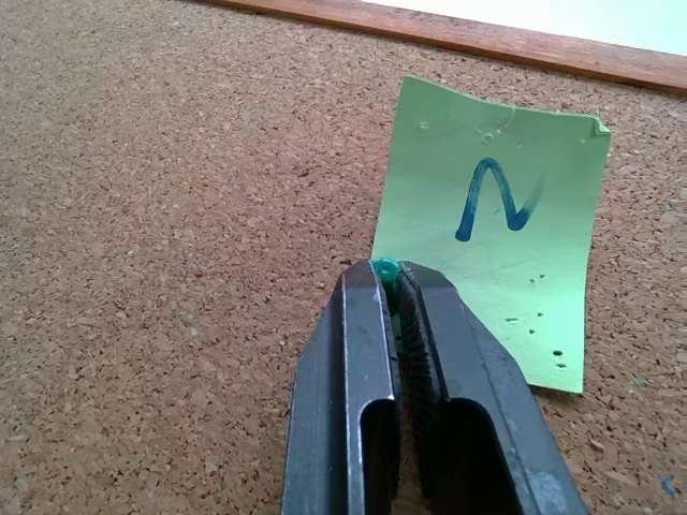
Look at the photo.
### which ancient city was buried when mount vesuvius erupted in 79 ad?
pompeii was buried by that eruption, along with nearby herculaneum.

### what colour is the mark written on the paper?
the mark is dark blue.

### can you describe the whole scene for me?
a dark gripper is reaching over a speckled brown cork surface, with something small and teal between its fingertips. just beyond it is a green paper note with a letter-like mark and some little holes in it. a wooden edge runs along the top of the view.

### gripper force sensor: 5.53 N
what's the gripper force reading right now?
the gripper force reads 5.53 N.

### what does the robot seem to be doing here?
handling a pin on a board

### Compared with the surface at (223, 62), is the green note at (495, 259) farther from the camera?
No.

